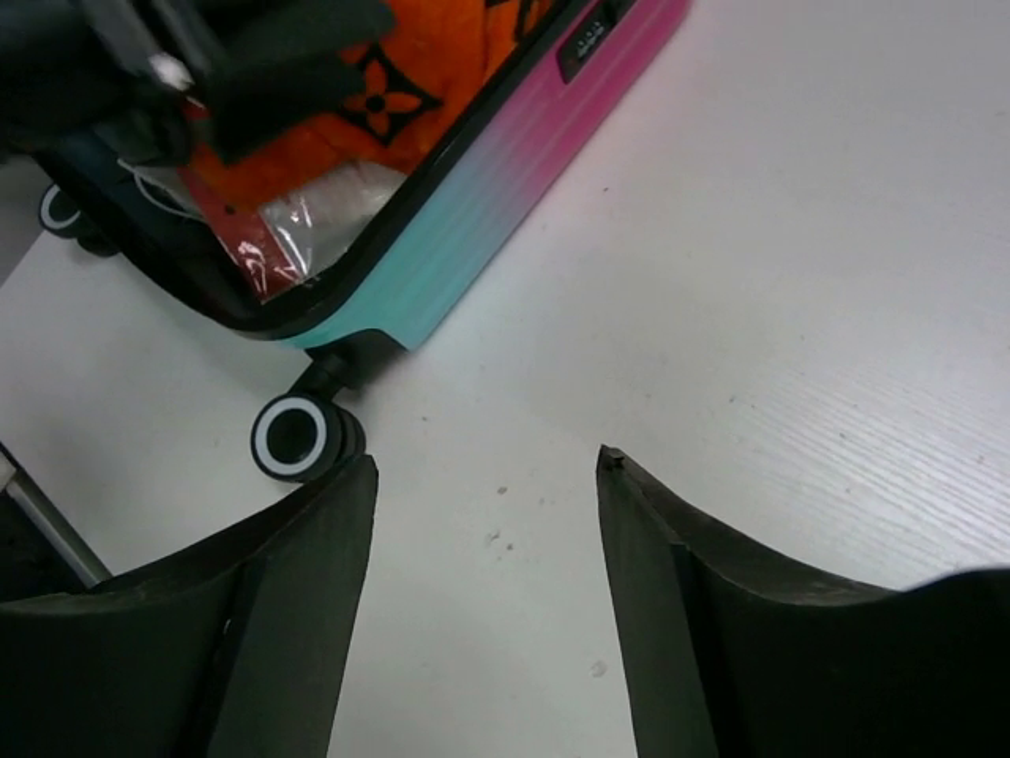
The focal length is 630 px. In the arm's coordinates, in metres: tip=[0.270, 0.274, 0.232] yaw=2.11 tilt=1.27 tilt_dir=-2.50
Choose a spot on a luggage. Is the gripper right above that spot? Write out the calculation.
Luggage: pixel (523, 142)
Spot straight below the gripper: (620, 557)
Gap right in the picture ≈ -0.024 m
Gap up in the picture ≈ 0.211 m
Picture right, in the arm's axes = (cos(yaw), sin(yaw)) = (cos(2.11), sin(2.11)) = (-0.513, 0.858)
Picture up, in the arm's axes = (-sin(yaw), cos(yaw)) = (-0.858, -0.513)
Move = gap right × picture right + gap up × picture up = -0.024 × (-0.513, 0.858) + 0.211 × (-0.858, -0.513) = (-0.169, -0.129) m
New position = tip + move = (0.270, 0.274) + (-0.169, -0.129) = (0.101, 0.145) m
Distance to move = √((-0.169)² + (-0.129)²) = 0.213 m
Lined up (within 0.02 m)? 0.213 ≥ 0.02, so no
